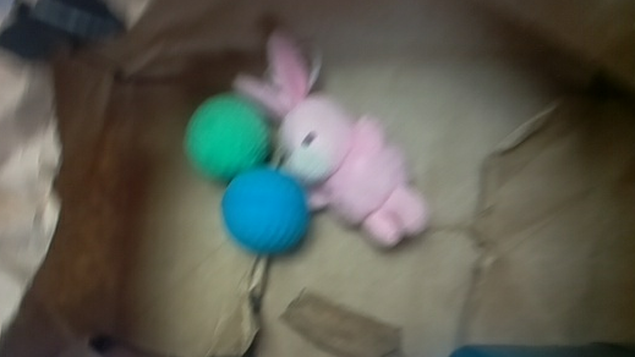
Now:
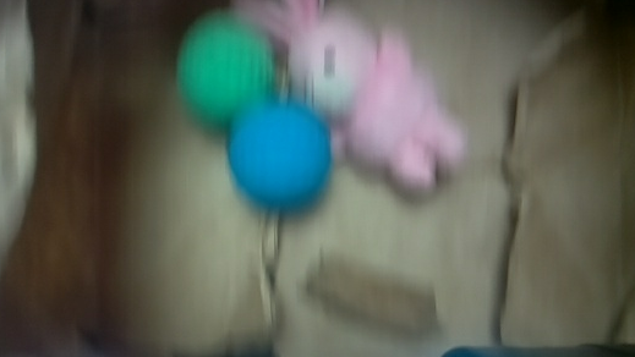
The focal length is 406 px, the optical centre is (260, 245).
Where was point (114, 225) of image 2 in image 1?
[134, 250]
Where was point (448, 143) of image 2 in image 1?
[408, 213]
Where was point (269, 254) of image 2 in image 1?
[255, 287]
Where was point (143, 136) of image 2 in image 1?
[162, 178]
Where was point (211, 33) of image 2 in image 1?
[214, 107]
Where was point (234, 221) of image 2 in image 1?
[230, 257]
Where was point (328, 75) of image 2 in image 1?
[306, 149]
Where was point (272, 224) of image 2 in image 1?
[260, 263]
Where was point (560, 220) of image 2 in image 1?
[523, 285]
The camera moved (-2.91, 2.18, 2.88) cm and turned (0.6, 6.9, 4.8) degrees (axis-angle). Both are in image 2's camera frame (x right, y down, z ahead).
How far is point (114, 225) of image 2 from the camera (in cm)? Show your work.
In image 1: (134, 250)
Lens distortion: small
Corrected for the turn = (134, 250) rotated by (-0.6, -6.9, -4.8) degrees = (79, 268)
Parallax in y = 268 - 225 = 43 px
Pixels from centre = 268 - 245 = 23 px
Depth = (focal length × move down - pixels from centre × move ahead) / parallax = (406 × 2.18 - 23 × 2.88) / 43 = (885.08 - 66.24) / 43 = 818.84 / 43 = 19.0 cm
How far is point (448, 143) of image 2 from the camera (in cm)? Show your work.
In image 1: (408, 213)
Lens distortion: small
Corrected for the turn = (408, 213) rotated by (-0.6, -6.9, -4.8) degrees = (352, 208)
Parallax in x = 352 - 448 = -96 px
Pixels from centre = 352 - 260 = 92 px
Depth = (focal length × move right - pixels from centre × move ahead) / parallax = (406 × (-2.91) - 92 × 2.88) / (-96) = (-1181.46 - 264.96) / (-96) = -1446.42 / (-96) = 15.1 cm
